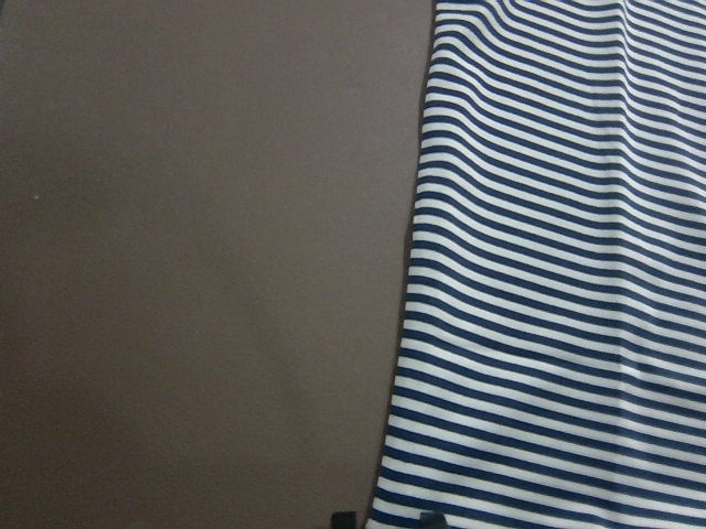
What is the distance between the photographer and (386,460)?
0.536 feet

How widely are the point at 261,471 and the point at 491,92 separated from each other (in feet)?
0.532

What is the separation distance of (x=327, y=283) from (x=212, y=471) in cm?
6.8

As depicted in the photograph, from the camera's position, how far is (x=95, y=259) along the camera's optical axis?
163 mm

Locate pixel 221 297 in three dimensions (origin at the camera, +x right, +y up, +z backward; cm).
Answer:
(-4.3, -1.0, -16.7)

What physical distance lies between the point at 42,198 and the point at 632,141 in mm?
221

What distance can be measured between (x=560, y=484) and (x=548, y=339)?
0.048 m

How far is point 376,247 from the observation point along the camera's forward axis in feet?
0.595

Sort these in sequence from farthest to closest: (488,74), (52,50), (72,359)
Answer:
(488,74)
(52,50)
(72,359)

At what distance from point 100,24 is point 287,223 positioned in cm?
9.8

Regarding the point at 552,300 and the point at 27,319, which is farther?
the point at 552,300

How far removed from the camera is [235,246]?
0.564 ft

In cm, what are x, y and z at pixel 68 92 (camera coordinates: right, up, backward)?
(-9.7, 6.0, -17.4)

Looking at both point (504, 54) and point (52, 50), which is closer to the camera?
point (52, 50)

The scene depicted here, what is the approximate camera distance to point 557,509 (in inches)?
6.60

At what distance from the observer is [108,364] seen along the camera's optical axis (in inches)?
6.15

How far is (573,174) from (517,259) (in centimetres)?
4.4

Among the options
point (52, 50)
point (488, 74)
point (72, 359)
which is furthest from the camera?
point (488, 74)

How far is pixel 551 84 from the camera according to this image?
0.688 ft

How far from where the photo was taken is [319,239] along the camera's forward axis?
178mm

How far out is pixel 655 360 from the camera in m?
0.188

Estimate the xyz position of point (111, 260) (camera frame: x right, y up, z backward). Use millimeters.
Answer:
(-77, 2, -164)
